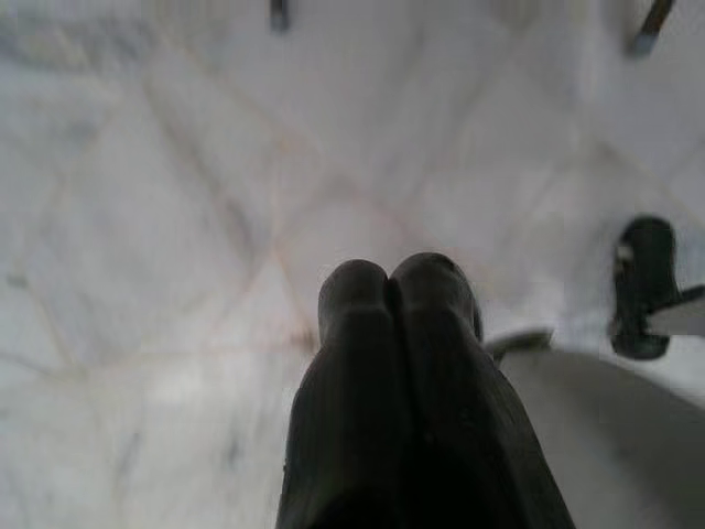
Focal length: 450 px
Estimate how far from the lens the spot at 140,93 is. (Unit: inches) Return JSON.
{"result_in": 24.6}
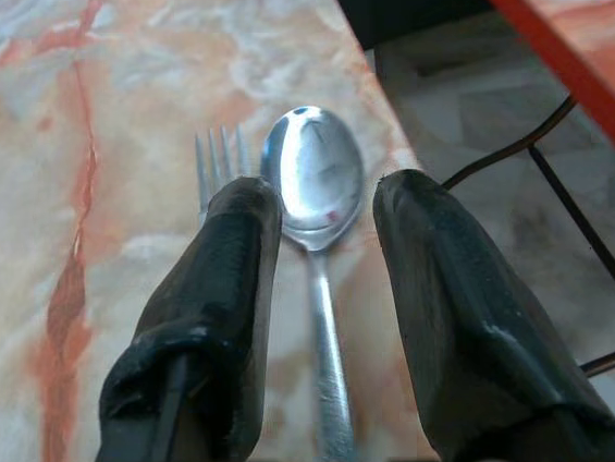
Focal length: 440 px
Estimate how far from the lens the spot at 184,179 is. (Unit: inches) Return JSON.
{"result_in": 7.8}
